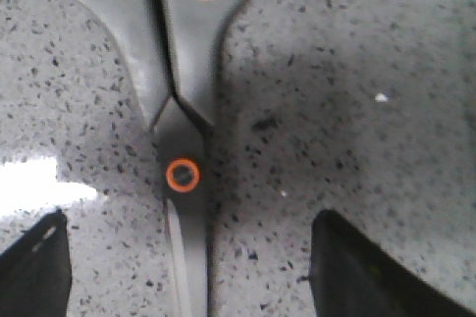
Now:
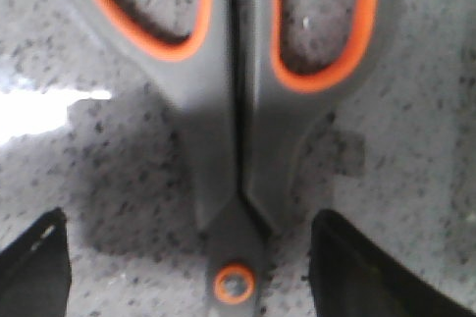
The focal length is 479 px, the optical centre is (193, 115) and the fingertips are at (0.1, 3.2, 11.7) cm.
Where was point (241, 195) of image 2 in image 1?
[176, 97]
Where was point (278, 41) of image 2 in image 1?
out of view
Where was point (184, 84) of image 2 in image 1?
[112, 8]
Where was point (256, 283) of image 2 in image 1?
[201, 173]
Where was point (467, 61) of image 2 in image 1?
out of view
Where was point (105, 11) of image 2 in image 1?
out of view
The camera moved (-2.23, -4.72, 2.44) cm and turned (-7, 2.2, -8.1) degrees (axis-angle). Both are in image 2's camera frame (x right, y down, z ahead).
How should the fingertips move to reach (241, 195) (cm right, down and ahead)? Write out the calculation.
Same point in image 1: (176, 97)
Lens distortion: small
Corrected for the turn = (176, 97) rotated by (7, -2.2, 8.1) degrees = (164, 34)
Disparity in y = 34 - 195 = -161 px
Pixels from centre = 34 - 115 = -81 px
Depth = (focal length × move down - pixels from centre × move ahead) / disparity = (479 × (-4.72) - (-81) × 2.44) / (-161) = (-2260.88 - (-197.64)) / (-161) = -2063.24 / (-161) = 12.8 cm
Right of the camera = (x - centre x) × depth / focal length = (241 - 193) × 12.8 / 479 = 1.3 cm
Down from the camera = (y - centre y) × depth / focal length = (195 - 115) × 12.8 / 479 = 2.1 cm
Offset = (right, down, depth) - fingertips = (1.3, 2.1, 12.8) - (0.1, 3.2, 11.7) = (1.2, -1.1, 1.1) cm
Between the fingers? maybe
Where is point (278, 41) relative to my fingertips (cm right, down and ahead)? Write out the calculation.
Same point in image 1: out of view, so can't triangulate
Estimated depth ≈ 11.9 cm
Right of the camera = (x - centre x) × depth / focal length = (278 - 193) × 11.9 / 479 = 2.1 cm
Down from the camera = (y - centre y) × depth / focal length = (41 - 115) × 11.9 / 479 = -1.8 cm
Offset = (right, down, depth) - fingertips = (2.1, -1.8, 11.9) - (0.1, 3.2, 11.7) = (2.0, -5.0, 0.2) cm
Between the fingers? no
